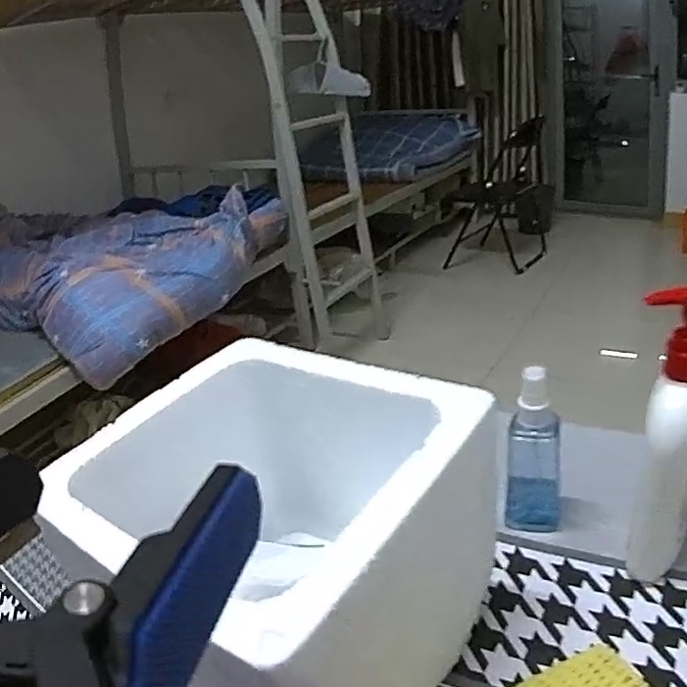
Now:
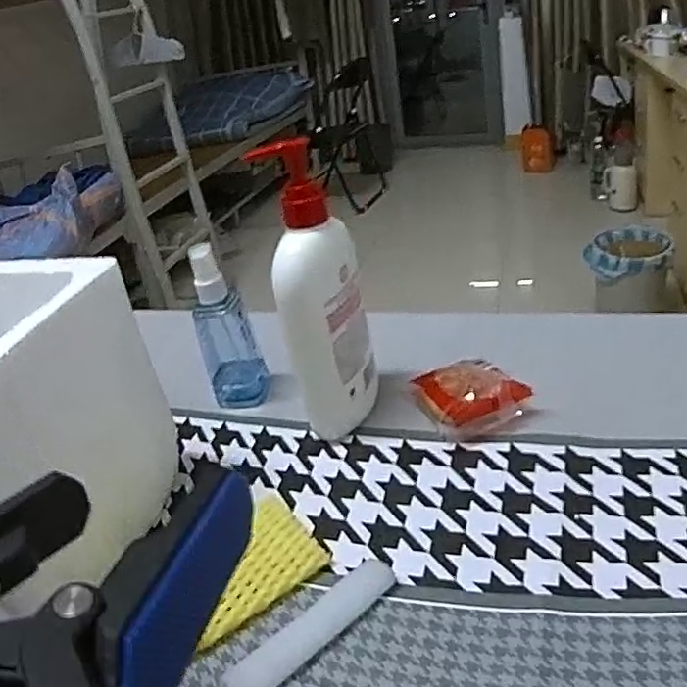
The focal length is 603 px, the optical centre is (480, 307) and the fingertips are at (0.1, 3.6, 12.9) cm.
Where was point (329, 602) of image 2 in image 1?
out of view
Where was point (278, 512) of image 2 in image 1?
[616, 661]
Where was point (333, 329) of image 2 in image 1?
[683, 479]
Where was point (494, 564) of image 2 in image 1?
out of view
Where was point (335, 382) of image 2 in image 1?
[668, 529]
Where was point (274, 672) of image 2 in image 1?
out of view
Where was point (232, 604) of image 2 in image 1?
out of view
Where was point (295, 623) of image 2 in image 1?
out of view
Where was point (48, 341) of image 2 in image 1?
[433, 502]
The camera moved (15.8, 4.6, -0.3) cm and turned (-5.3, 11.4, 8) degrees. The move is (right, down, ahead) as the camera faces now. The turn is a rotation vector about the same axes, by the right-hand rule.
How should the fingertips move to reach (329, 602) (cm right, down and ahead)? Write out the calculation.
In image 1: out of view, so can't triangulate
Estimated depth ≈ 27.1 cm
Right of the camera ≈ -7.6 cm
Down from the camera ≈ 14.9 cm
From the fingertips = (right, down, depth) − fingertips = (-7.6, 14.9, 27.1) − (0.1, 3.6, 12.9) = (-7.7, 11.3, 14.2) cm
If I closed now, would that point be between the fingertips? no
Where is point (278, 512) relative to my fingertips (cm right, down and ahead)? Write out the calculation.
In image 1: (616, 661)
Lens distortion: too large to triangulate
Estimated depth ≈ 32.2 cm
Right of the camera ≈ -11.7 cm
Down from the camera ≈ 11.9 cm
From the fingertips = (right, down, depth) − fingertips = (-11.7, 11.9, 32.2) − (0.1, 3.6, 12.9) = (-11.8, 8.3, 19.3) cm
If I closed now, would that point be between the fingertips? no
